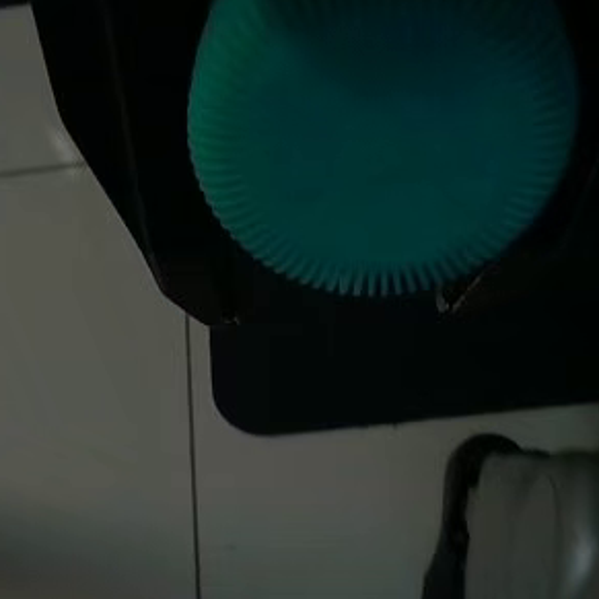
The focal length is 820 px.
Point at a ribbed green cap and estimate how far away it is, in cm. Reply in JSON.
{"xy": [383, 91], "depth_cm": 6.7}
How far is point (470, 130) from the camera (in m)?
0.07
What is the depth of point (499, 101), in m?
0.07
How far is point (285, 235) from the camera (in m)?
0.08
